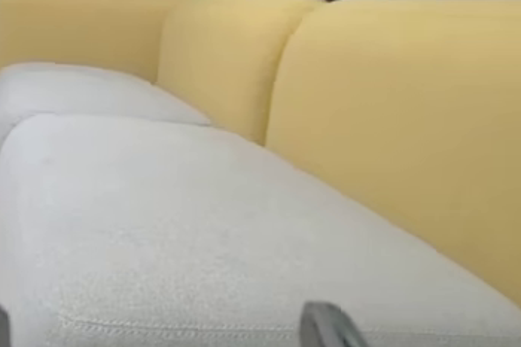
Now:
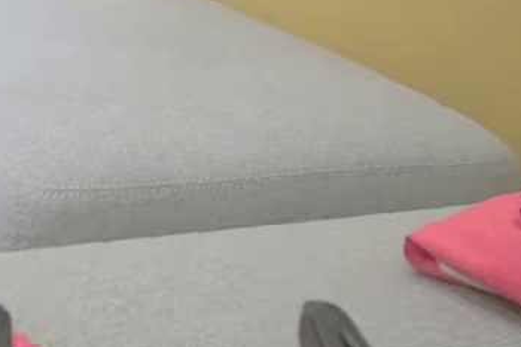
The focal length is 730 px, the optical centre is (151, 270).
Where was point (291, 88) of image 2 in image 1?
[323, 245]
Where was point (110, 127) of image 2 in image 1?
[147, 267]
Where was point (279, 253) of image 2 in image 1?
out of view
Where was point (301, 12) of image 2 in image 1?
[345, 168]
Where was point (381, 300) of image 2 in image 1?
out of view
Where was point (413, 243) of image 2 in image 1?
out of view
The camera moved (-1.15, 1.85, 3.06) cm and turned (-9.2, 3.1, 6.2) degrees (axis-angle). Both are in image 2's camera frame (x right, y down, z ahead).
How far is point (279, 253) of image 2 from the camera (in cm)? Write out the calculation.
In image 1: out of view, so can't triangulate
Depth: about 41.5 cm
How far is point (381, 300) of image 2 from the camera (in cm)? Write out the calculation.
In image 1: out of view, so can't triangulate
Depth: about 36.0 cm
